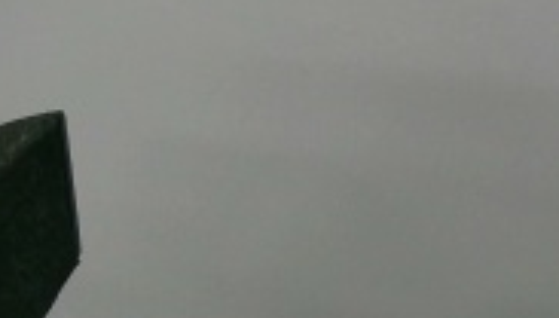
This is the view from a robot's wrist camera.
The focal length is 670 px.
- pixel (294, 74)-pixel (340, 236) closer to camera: pixel (340, 236)
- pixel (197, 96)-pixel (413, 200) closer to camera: pixel (413, 200)
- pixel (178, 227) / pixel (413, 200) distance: 49 mm
